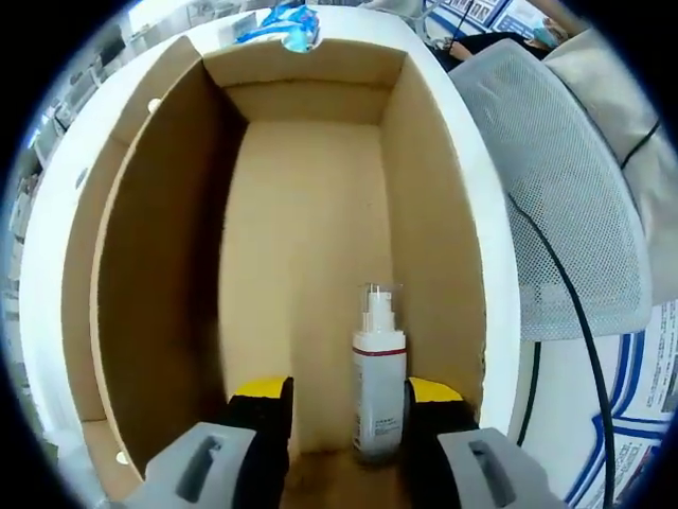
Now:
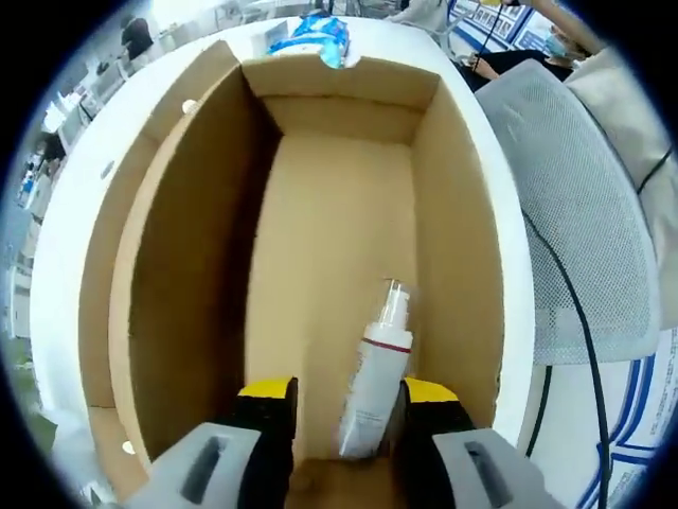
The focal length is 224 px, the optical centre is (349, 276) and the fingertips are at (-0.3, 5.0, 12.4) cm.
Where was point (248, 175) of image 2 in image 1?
[213, 167]
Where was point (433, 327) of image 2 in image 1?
[411, 313]
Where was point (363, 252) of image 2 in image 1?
[336, 240]
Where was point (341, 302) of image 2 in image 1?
[318, 294]
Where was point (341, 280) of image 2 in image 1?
[315, 270]
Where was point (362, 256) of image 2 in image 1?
[335, 243]
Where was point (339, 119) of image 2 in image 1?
[304, 103]
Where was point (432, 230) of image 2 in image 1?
[405, 210]
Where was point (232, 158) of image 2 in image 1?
[196, 151]
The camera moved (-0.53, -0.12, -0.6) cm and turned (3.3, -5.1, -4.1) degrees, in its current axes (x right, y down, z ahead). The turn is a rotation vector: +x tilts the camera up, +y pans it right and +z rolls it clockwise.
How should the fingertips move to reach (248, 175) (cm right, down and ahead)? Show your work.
Match in image 1: (213, 167)
Lens distortion: too large to triangulate
Depth by eye ≈ 15.7 cm
Right of the camera ≈ -8.3 cm
Down from the camera ≈ -8.3 cm
From the fingertips = (right, down, depth) - fingertips = (-8.3, -8.3, 15.7) - (-0.3, 5.0, 12.4) = (-8.0, -13.3, 3.3) cm
Between the fingers? no
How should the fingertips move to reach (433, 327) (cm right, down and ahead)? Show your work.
Match in image 1: (411, 313)
Lens distortion: small
Corrected for the turn = (411, 313) rotated by (-3.3, 5.1, 4.1) degrees = (431, 333)
Disparity in y = 333 - 327 = 6 px, too small to triangulate
Depth by eye ≈ 13.0 cm
Right of the camera ≈ 5.2 cm
Down from the camera ≈ 3.2 cm
From the fingertips = (right, down, depth) - fingertips = (5.2, 3.2, 13.0) - (-0.3, 5.0, 12.4) = (5.5, -1.8, 0.6) cm
Between the fingers? no
